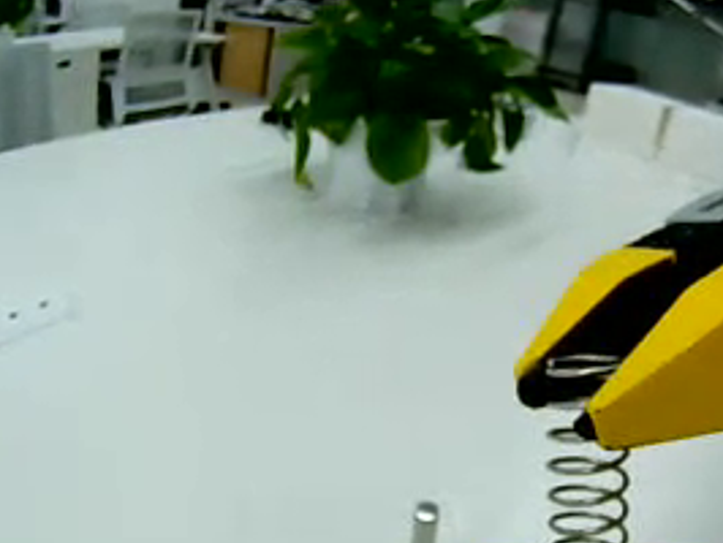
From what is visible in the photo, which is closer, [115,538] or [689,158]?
[115,538]

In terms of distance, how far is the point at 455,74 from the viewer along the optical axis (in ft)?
2.096

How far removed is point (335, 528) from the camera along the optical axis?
1.025 feet

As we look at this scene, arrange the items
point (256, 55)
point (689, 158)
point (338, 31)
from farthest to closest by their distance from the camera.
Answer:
1. point (256, 55)
2. point (689, 158)
3. point (338, 31)

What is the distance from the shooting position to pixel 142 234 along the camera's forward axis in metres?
0.646

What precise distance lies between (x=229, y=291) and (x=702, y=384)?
50.2cm

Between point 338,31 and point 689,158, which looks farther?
point 689,158

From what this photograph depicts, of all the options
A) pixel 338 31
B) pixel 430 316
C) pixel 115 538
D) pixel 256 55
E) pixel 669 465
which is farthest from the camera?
pixel 256 55

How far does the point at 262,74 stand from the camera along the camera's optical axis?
4369mm

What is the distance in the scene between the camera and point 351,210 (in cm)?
76.5

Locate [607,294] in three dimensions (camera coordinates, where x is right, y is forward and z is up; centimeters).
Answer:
(5.0, 11.0, -0.5)

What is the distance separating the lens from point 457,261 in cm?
64.8

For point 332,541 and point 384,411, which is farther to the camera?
point 384,411

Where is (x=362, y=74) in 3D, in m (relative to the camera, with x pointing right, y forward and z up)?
(-0.009, 0.655, 0.227)

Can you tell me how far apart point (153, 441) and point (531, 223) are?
0.591 m

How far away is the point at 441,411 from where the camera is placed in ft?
1.351

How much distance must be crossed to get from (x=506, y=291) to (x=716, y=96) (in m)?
5.471

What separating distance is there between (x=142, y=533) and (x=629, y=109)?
1549mm

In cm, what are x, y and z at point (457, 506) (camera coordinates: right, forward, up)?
(5.2, 32.9, -14.3)

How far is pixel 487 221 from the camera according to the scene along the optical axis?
2.547 feet

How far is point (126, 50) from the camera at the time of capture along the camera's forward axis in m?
2.715

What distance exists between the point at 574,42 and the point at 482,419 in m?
5.838

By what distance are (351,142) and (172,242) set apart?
0.254 metres
